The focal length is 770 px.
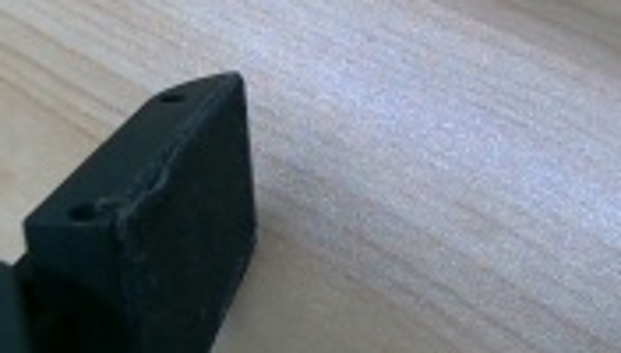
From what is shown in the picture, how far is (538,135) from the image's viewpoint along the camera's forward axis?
0.108 m

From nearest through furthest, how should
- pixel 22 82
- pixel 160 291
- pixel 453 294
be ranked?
pixel 160 291 < pixel 453 294 < pixel 22 82

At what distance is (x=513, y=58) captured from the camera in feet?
0.371

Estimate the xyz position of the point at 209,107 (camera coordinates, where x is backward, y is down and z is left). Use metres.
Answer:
(-0.082, -0.007, 0.010)

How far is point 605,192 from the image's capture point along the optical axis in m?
0.103

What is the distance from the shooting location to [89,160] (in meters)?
0.074

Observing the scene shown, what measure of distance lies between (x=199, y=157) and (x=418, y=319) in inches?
1.51

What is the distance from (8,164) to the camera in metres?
0.119

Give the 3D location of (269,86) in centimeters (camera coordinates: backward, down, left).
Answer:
(-11.8, -1.4, 0.6)

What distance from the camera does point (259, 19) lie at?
0.123 m

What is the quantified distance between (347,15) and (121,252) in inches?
2.60

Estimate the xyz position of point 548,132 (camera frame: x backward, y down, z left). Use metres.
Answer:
(-0.107, -0.006, -0.034)

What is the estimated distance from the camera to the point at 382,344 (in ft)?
0.329

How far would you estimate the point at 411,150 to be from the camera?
110 mm

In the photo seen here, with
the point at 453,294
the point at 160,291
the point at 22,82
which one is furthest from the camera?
the point at 22,82

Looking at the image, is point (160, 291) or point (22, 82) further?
point (22, 82)

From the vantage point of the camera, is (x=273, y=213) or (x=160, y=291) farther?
(x=273, y=213)

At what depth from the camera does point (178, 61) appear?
0.399 ft

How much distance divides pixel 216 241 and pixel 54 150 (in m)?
0.045

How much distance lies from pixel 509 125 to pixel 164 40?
0.055 m

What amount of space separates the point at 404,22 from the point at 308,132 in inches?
0.92

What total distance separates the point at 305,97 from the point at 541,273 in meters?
0.043
